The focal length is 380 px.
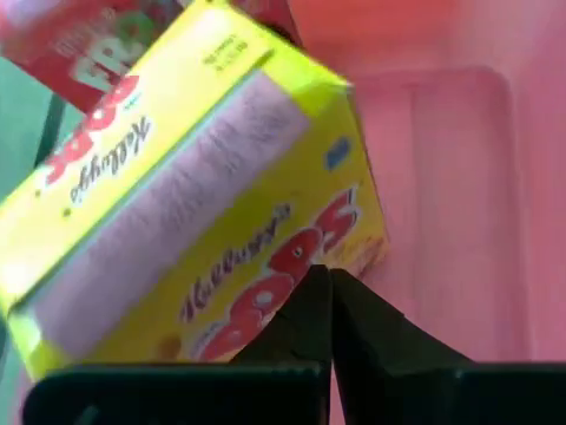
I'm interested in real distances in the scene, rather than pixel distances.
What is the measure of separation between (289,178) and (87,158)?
1.66 inches

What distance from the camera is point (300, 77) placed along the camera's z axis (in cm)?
7.7

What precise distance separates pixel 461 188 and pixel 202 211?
0.450 feet

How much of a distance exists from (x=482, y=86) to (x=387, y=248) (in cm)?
9.3

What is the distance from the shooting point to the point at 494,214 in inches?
6.48

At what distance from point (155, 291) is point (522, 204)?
0.157 meters

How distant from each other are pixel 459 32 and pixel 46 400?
22.2cm

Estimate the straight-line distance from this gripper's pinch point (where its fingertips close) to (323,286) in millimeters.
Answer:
19

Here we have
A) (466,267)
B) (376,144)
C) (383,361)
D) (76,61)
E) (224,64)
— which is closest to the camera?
(383,361)

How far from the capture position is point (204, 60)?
0.081m

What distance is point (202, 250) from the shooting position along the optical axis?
0.256 feet

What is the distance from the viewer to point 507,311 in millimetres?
153

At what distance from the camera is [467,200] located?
16.9 cm

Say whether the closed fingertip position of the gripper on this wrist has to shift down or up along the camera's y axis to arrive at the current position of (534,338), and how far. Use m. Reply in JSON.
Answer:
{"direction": "down", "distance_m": 0.030}

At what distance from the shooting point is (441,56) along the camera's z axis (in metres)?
0.190

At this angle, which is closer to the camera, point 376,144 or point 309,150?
point 309,150

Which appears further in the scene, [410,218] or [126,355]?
[410,218]

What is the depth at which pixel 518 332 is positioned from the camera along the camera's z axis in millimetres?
150

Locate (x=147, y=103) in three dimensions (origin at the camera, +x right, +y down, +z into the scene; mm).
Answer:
(-28, -23, 82)

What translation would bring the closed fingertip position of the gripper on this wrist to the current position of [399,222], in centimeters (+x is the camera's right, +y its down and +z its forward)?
(4.1, -1.6, 6.6)

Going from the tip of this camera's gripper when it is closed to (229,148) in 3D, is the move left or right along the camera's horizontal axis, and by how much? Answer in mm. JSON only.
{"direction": "left", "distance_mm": 24}

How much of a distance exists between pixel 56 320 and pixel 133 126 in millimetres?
41

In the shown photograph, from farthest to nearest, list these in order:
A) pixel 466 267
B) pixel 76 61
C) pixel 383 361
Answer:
pixel 466 267
pixel 76 61
pixel 383 361

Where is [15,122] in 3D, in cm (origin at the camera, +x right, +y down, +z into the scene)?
(-105.9, -35.8, 153.5)

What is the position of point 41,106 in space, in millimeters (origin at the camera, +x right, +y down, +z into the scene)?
(-944, -413, 1514)

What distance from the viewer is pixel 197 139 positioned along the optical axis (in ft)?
0.246

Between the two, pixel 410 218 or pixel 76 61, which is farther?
pixel 410 218
